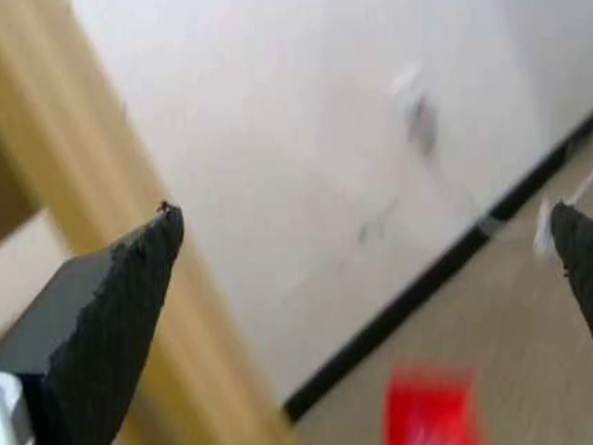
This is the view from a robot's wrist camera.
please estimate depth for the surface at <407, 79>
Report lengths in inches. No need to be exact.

It's about 40 in away.

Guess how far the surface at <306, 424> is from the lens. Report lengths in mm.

Estimated at 1036 mm.

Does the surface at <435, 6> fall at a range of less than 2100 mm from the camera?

Yes.

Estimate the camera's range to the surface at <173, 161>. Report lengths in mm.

About 932 mm from the camera.

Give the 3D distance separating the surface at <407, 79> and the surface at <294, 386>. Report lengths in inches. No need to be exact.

That's roughly 23 in.

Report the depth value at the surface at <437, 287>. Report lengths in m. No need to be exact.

Around 1.07 m.

